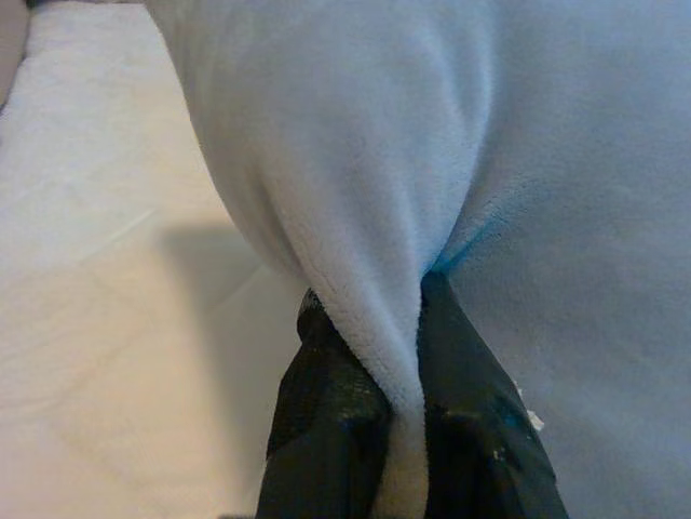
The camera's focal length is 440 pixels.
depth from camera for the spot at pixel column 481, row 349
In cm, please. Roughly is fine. about 6 cm
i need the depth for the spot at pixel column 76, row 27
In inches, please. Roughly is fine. about 29 in
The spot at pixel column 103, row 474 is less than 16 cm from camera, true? no
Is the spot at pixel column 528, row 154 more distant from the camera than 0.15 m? no
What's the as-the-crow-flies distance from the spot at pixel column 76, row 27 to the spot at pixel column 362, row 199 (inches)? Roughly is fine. about 36 in
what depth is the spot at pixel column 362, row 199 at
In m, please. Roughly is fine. about 0.07 m
